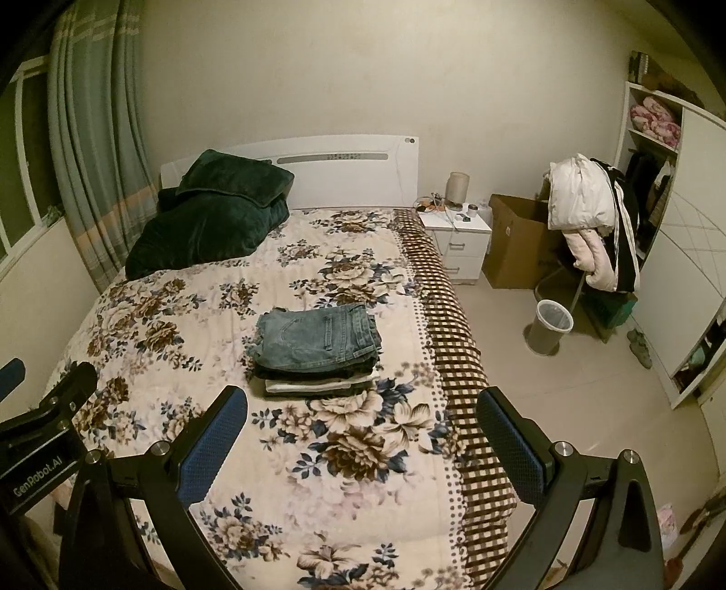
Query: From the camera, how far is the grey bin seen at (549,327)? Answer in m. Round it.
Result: The camera is separated from the grey bin seen at (549,327) by 1.2 m.
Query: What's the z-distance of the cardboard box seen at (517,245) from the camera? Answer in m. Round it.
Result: The distance between the lens and the cardboard box seen at (517,245) is 1.6 m.
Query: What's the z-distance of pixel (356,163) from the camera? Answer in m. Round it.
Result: The estimated depth of pixel (356,163) from the camera is 1.5 m.
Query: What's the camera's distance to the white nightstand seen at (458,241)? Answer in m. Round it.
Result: Seen from the camera, the white nightstand seen at (458,241) lies at a depth of 1.6 m.
